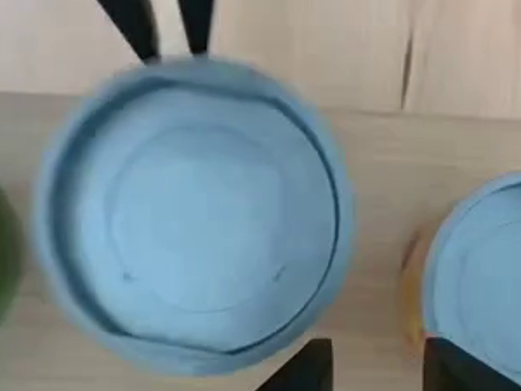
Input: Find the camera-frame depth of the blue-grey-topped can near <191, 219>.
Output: 11.9 centimeters.
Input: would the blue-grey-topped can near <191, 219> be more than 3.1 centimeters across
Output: Yep.
